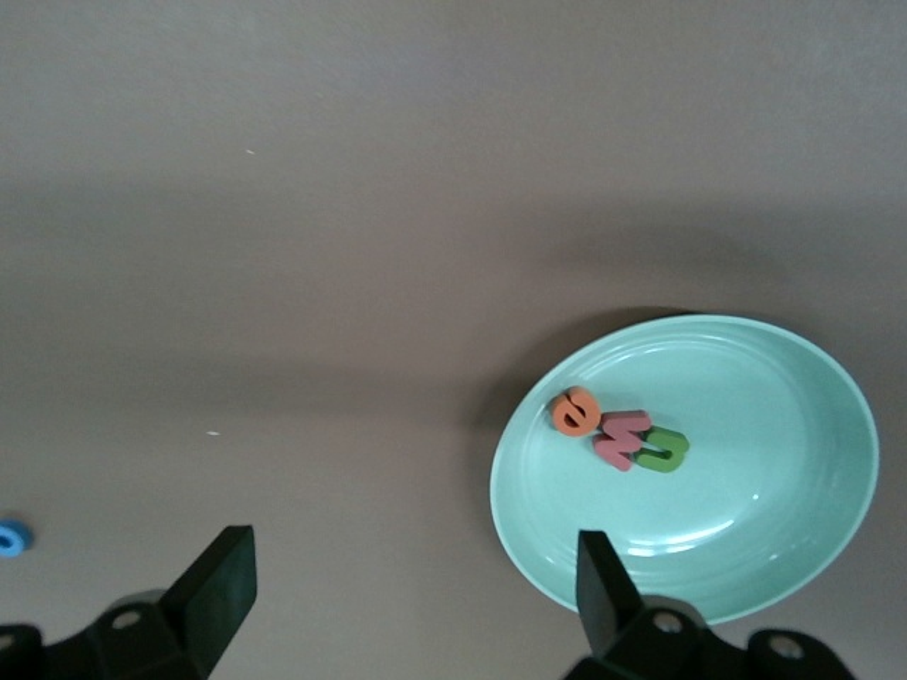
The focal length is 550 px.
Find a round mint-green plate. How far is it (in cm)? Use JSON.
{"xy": [729, 531], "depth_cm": 32.1}
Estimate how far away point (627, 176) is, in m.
0.256
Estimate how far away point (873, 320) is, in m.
0.275
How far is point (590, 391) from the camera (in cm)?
29.0
